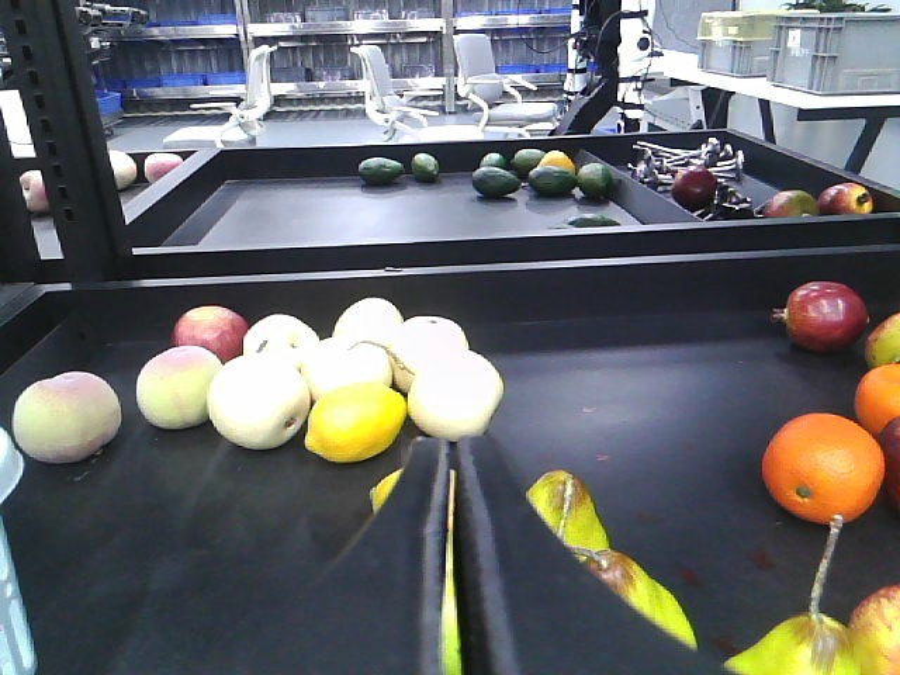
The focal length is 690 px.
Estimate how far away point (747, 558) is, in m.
0.475
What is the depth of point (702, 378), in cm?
71.5
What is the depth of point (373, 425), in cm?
58.0
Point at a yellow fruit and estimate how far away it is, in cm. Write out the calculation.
Position in the image: (355, 422)
Endpoints: (308, 422), (402, 422)
Apparent size = 402 − 308 = 94 px
Actual size ≈ 8.0 cm
Distance from the camera = focal length × actual size / apparent size = 690 × 8.0 / 94 = 58.7 cm
